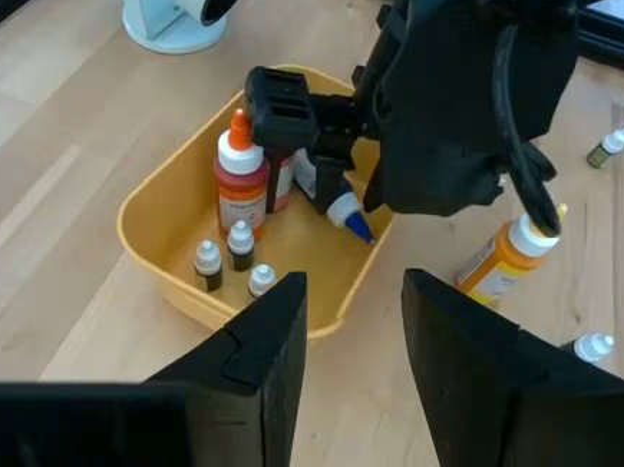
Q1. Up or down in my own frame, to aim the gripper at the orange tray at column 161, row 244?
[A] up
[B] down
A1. [B]

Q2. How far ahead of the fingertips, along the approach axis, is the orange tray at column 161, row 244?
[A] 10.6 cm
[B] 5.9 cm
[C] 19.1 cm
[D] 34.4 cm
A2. [C]

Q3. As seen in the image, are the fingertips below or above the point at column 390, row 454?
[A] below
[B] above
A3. [B]

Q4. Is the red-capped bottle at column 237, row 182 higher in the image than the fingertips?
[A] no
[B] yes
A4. [B]

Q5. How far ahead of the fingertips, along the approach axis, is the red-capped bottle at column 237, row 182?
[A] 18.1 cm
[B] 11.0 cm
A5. [A]

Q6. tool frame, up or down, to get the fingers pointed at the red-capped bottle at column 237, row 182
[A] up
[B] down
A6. [B]

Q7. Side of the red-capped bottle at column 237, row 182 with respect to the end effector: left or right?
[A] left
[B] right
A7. [A]

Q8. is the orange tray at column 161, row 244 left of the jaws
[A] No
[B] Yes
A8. [B]

